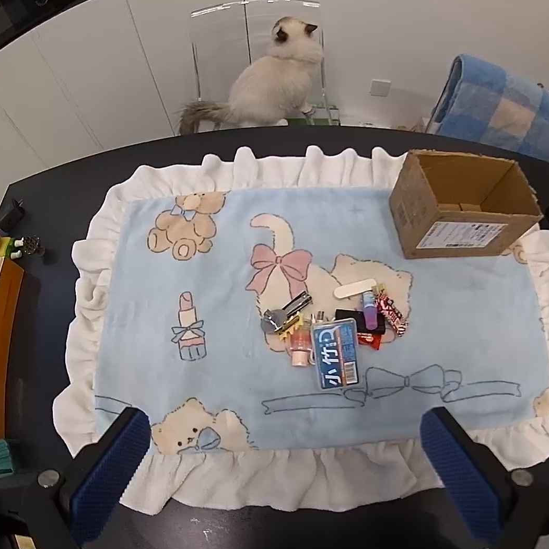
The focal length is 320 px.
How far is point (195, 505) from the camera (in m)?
0.360
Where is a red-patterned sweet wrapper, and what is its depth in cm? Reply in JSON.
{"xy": [393, 313], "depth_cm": 41.8}
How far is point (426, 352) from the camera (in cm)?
41.8
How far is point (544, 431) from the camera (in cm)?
36.5
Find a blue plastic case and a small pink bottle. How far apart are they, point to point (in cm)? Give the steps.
Blue plastic case: at (337, 354), depth: about 38.2 cm
Small pink bottle: at (299, 345), depth: about 40.7 cm
Difference across the image: about 4.5 cm
Depth difference = 40.7 - 38.2 = 2.5 cm
Distance = sqrt(difference across the image^2 + depth difference^2) = sqrt(4.5^2 + 2.5^2) = 5.1 cm
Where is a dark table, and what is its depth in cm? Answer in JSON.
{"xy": [305, 535], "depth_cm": 35.1}
